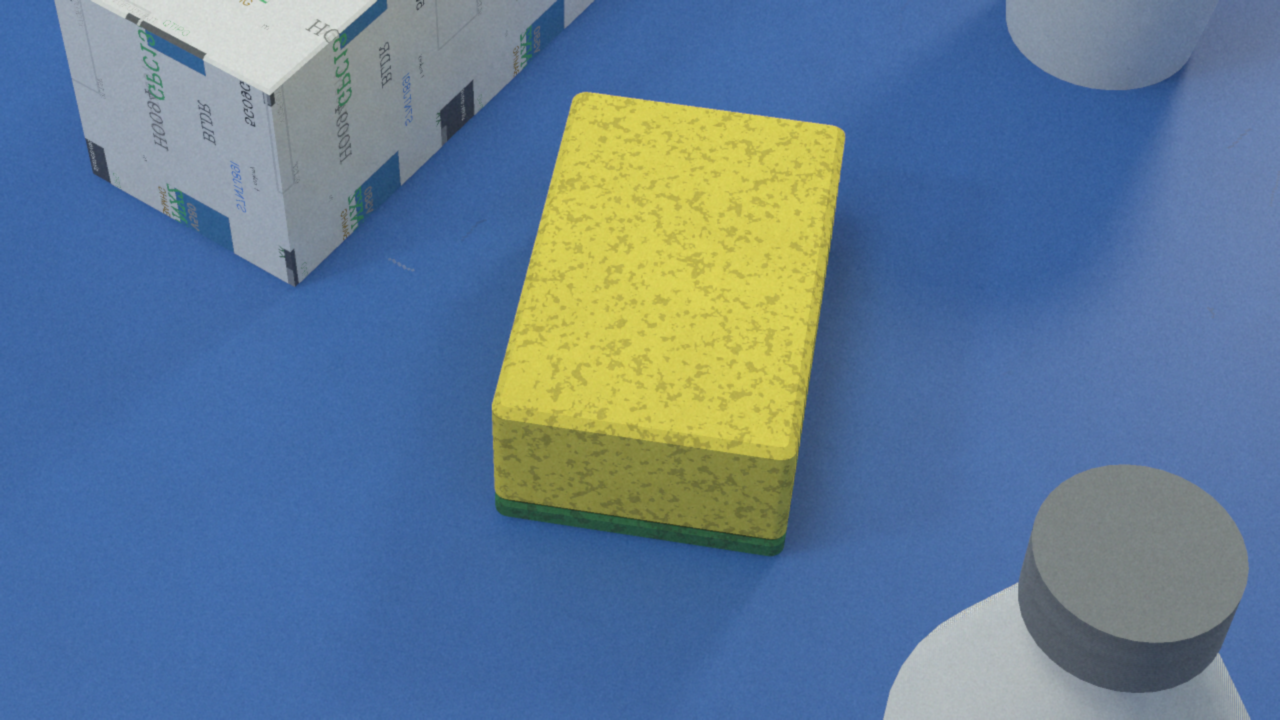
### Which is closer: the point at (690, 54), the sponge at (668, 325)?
sponge at (668, 325)

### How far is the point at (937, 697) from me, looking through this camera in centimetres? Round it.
35

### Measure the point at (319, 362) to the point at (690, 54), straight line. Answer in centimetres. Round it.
15

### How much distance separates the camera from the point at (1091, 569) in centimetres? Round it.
32

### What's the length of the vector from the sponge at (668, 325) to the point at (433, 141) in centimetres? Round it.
11

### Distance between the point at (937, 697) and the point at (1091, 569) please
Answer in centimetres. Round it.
4

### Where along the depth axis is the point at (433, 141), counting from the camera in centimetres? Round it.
61

